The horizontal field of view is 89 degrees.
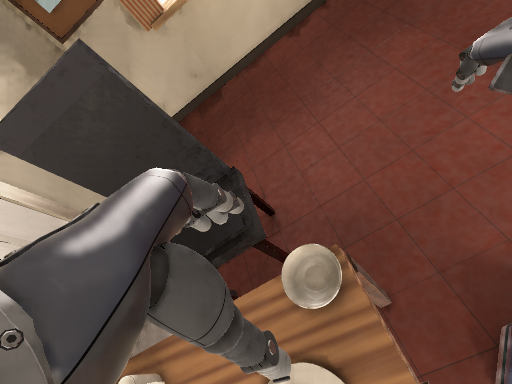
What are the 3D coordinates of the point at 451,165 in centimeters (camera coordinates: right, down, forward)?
(99.2, -13.4, 132.4)

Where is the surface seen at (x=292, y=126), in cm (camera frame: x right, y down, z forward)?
(28.4, -50.9, 202.9)

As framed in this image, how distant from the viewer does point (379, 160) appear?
5.040 feet

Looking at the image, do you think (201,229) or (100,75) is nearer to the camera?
(201,229)

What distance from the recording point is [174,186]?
0.12 metres

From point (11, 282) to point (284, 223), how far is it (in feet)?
5.41

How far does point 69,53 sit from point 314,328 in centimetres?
102.6

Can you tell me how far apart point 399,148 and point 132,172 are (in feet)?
4.69

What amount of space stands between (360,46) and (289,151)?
39.68 inches

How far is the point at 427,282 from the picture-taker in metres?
1.17

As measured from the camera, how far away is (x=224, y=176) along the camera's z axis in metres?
1.35

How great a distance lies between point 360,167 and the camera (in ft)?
5.18

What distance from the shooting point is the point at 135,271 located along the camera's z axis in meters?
0.08

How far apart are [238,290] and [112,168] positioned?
1.02m

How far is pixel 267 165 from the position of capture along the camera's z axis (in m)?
1.99

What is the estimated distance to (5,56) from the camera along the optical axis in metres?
1.65

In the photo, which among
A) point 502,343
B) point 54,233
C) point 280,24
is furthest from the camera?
point 280,24

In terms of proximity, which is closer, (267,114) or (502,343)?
(502,343)

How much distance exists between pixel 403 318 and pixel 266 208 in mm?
907

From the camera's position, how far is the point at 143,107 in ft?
3.17

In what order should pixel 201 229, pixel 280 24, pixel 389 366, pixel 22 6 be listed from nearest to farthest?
pixel 201 229 < pixel 389 366 < pixel 22 6 < pixel 280 24

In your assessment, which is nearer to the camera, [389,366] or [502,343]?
[389,366]

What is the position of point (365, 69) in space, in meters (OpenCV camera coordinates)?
(0.796, -0.891, 1.899)
